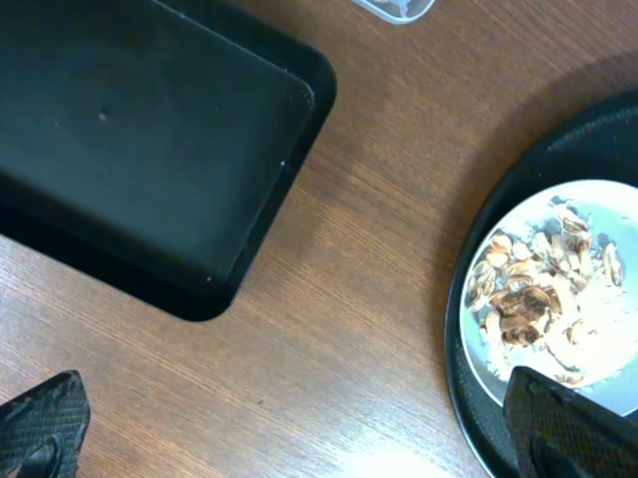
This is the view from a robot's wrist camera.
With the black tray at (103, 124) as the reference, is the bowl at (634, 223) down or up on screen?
Down.
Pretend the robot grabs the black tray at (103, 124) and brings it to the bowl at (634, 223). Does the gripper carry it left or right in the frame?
Right.
